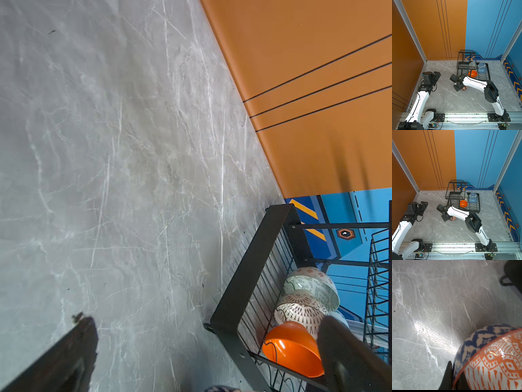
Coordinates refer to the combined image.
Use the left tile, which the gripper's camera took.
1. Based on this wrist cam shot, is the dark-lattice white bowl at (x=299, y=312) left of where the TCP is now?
No
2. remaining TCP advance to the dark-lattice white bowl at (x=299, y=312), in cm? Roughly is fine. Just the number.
25
